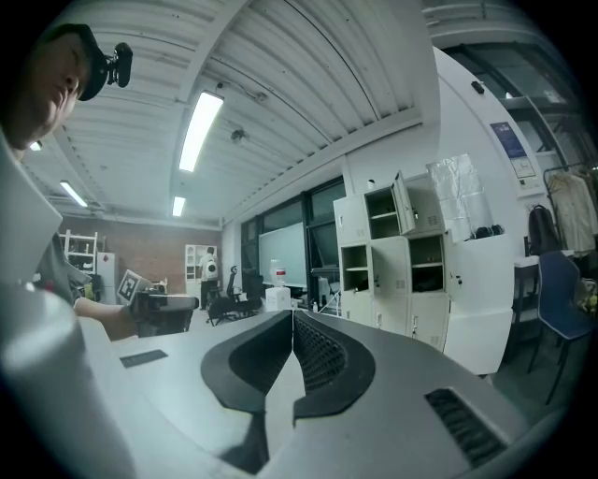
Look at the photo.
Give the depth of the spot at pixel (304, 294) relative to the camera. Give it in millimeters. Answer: roughly 2612 millimeters
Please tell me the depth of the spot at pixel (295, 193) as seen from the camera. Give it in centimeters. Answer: roughly 274.0 centimeters
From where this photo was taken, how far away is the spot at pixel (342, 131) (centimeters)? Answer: roughly 158.2 centimeters
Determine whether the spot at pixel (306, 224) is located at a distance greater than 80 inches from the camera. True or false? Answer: true
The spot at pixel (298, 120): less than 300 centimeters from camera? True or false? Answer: true
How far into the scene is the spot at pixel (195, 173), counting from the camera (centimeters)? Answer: roughly 211.3 centimeters
